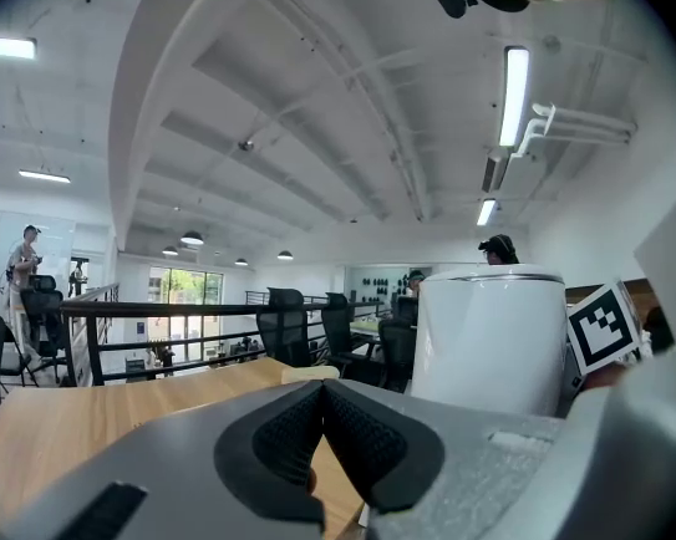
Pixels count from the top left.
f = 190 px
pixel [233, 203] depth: 447 cm
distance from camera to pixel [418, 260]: 513 cm
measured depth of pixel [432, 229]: 504 cm
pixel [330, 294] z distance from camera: 184 cm
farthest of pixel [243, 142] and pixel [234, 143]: pixel [234, 143]
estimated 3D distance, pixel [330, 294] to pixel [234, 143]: 323 cm
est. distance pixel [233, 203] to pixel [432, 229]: 552 cm
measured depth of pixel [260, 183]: 401 cm
